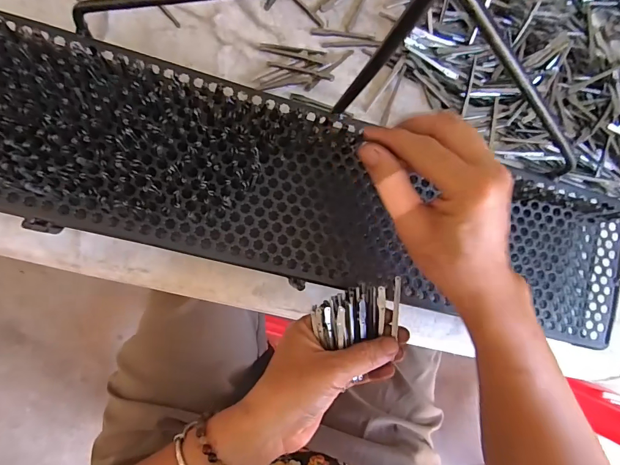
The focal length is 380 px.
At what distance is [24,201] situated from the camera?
0.27m

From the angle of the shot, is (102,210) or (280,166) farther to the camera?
(280,166)

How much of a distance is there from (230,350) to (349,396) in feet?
0.47

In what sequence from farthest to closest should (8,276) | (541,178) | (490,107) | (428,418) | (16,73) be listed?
(8,276)
(428,418)
(490,107)
(541,178)
(16,73)

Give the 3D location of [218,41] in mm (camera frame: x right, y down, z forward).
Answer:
(-90, -184, 379)

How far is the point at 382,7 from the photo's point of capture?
1.355ft

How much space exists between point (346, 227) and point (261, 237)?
7.2cm

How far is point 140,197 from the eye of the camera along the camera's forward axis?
29.0cm

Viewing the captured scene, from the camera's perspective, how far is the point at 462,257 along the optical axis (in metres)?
0.24

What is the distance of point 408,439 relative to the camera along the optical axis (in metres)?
0.43

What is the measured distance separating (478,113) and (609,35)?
0.21 meters

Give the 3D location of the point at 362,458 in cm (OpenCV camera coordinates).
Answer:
(5.5, 24.2, 40.1)

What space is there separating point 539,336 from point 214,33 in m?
0.38

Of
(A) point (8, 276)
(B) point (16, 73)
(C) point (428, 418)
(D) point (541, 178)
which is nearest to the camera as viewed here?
(B) point (16, 73)

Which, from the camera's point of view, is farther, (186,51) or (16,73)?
(186,51)

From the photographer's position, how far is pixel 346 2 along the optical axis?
0.41 metres

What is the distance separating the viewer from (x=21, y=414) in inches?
32.16

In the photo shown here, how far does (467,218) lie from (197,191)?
195 mm

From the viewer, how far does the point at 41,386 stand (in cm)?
83.1

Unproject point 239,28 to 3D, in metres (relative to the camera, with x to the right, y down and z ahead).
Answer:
(-0.070, -0.199, 0.385)

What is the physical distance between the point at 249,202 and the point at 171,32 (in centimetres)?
19.6

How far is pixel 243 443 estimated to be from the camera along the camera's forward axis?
0.816ft

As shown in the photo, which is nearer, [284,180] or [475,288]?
[475,288]
